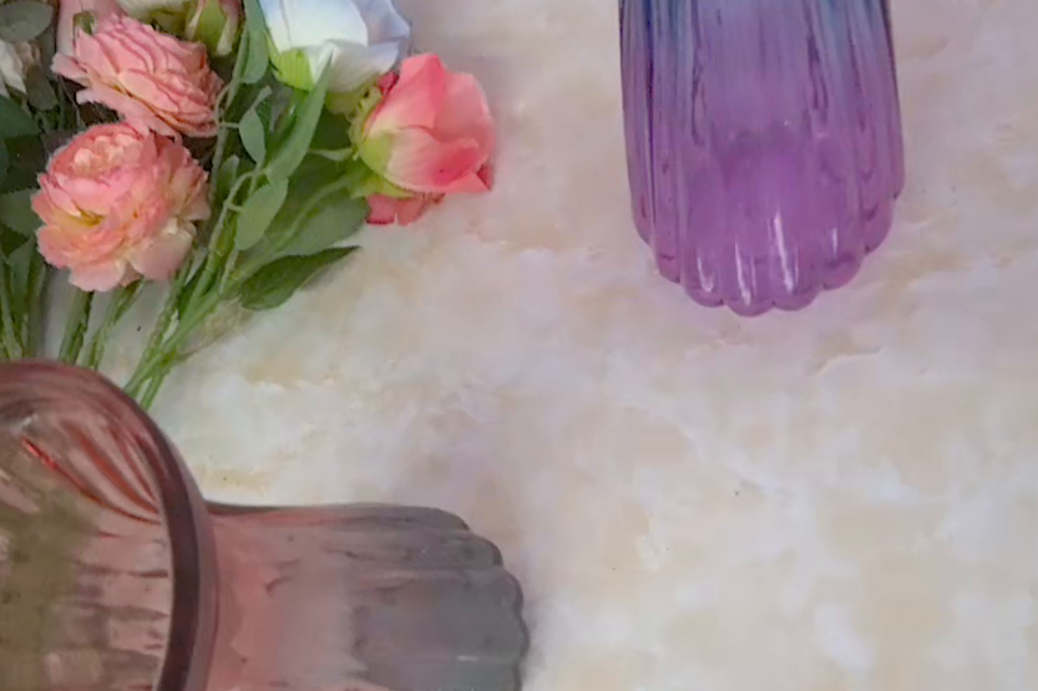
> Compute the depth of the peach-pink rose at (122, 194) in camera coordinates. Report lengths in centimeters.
36.6 centimeters
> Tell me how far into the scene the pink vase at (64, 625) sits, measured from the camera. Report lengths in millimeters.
211 millimeters
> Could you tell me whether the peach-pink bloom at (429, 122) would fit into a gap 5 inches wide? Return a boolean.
true
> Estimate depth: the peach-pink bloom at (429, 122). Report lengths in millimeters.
372 millimeters
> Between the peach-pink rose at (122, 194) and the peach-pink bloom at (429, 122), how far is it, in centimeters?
13.7 centimeters
